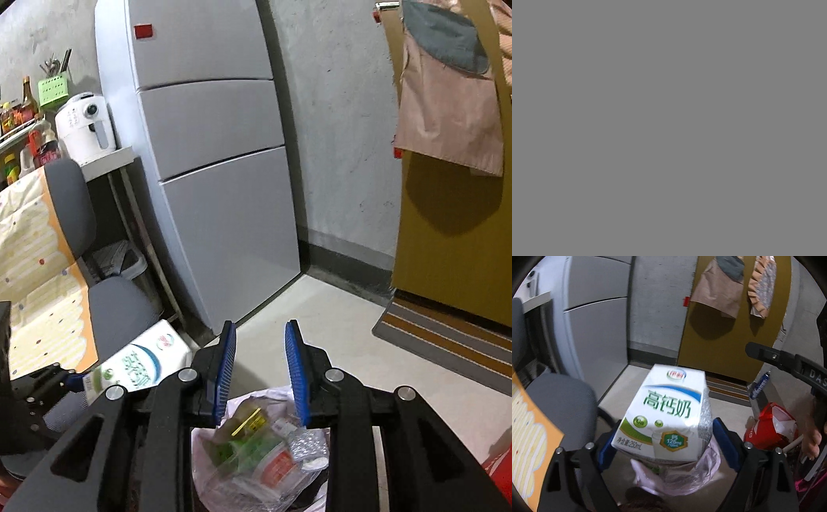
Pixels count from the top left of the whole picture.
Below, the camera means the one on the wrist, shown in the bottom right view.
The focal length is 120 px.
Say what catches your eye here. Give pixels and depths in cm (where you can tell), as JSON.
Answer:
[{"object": "milk carton", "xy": [667, 413], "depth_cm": 9.6}, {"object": "trash bag", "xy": [679, 477]}]

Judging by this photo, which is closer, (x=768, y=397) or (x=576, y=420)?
(x=576, y=420)

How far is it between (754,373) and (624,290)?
1209 millimetres

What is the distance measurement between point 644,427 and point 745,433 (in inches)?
33.92

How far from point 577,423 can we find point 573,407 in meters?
0.034

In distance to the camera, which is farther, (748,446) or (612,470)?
(612,470)

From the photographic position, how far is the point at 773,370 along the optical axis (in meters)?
0.807

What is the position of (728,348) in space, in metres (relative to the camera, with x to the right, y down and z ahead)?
(0.440, -0.302, 0.796)

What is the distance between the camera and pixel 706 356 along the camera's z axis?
2.847 feet

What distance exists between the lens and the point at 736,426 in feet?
2.422

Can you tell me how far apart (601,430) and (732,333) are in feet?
3.485

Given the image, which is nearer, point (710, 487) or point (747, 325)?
point (710, 487)

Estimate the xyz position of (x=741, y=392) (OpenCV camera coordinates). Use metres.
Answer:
(0.665, 0.030, 0.976)

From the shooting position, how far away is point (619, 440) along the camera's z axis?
0.251 feet

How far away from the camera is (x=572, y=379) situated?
0.210 m

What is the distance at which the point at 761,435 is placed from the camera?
19.06 inches

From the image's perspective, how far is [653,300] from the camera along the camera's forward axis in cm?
69.5

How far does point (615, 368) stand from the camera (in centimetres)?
84.9
